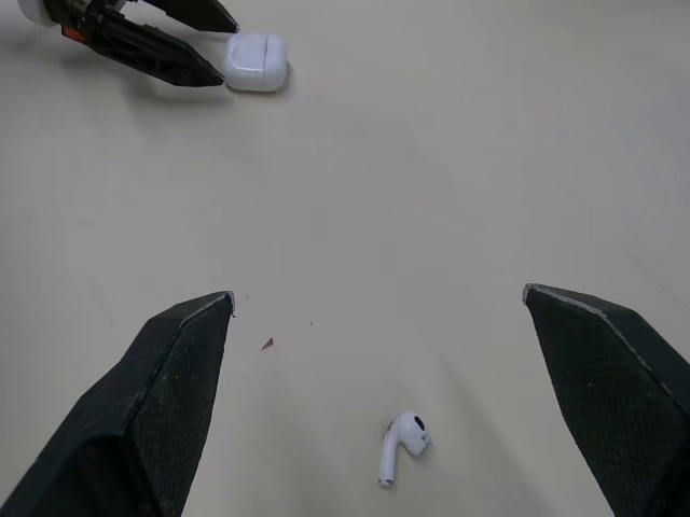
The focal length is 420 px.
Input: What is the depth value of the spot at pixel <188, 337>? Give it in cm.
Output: 7.6
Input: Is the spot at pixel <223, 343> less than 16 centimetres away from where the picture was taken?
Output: yes
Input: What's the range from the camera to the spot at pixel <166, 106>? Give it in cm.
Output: 29.2
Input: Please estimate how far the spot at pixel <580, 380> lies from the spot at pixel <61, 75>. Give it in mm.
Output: 355
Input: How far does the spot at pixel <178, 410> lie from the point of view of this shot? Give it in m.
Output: 0.070
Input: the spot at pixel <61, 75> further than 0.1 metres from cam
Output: yes
